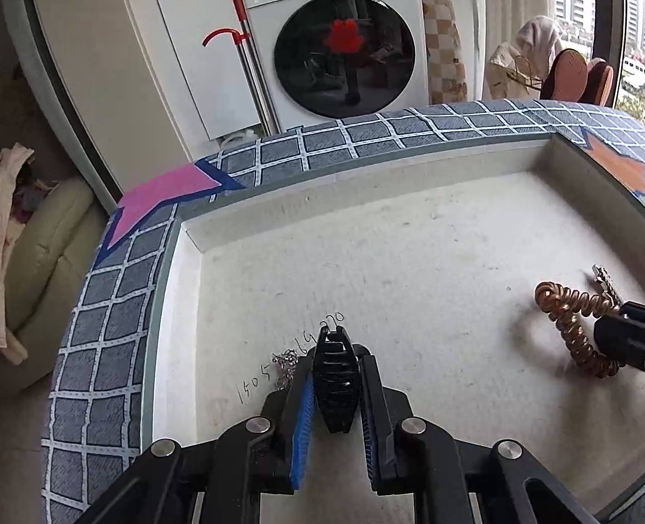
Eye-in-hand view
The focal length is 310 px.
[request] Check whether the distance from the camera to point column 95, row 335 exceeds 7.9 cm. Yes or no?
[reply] Yes
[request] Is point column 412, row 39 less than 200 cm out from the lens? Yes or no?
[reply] Yes
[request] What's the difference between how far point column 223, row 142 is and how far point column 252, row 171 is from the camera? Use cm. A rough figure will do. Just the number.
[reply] 84
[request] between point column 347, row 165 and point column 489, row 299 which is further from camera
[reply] point column 347, row 165
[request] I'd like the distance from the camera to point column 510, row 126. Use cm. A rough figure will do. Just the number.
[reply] 26
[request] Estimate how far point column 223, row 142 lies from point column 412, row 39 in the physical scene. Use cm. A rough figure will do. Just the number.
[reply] 80
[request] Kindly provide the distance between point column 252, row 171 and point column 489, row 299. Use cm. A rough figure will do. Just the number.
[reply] 22
